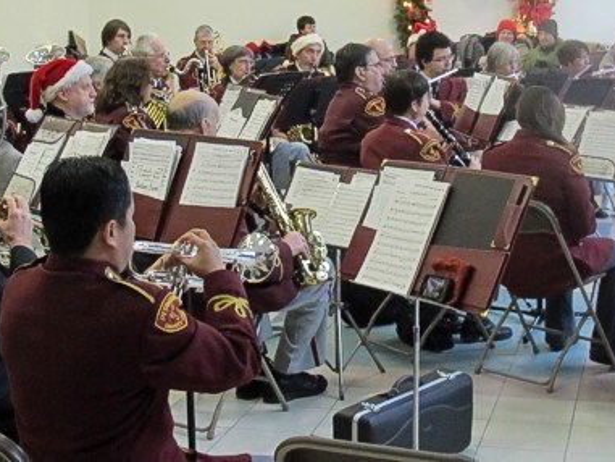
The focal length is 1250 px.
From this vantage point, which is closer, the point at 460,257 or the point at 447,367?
the point at 460,257

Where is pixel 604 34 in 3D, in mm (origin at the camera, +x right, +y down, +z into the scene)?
(3510, -2318, 14803)

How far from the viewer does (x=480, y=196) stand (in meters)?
3.37

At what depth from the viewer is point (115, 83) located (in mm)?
5812

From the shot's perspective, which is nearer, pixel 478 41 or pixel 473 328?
pixel 473 328

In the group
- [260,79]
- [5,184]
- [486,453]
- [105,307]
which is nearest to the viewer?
[105,307]

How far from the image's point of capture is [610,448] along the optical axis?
423cm

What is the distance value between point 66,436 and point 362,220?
4.68 feet

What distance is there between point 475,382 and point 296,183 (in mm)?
1160

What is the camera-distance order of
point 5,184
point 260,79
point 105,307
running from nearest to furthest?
1. point 105,307
2. point 5,184
3. point 260,79

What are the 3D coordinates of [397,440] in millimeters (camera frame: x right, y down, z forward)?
(285, 659, 3936)

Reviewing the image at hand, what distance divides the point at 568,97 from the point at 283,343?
3.49 metres

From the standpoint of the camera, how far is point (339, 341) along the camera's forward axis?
4913mm

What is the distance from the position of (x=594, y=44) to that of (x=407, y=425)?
10.4 metres

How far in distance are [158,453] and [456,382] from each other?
1.88m

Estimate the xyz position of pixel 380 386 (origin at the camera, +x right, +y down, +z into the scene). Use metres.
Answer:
(0.29, 0.62, 4.98)

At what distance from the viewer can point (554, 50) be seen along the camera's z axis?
11208 mm

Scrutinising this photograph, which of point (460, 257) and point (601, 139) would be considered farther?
point (601, 139)

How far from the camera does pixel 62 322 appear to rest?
8.10ft

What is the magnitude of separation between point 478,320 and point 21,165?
208cm

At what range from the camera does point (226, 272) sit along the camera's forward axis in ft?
8.89

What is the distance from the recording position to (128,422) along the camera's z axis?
2.49 metres

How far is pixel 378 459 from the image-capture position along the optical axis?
6.68 ft
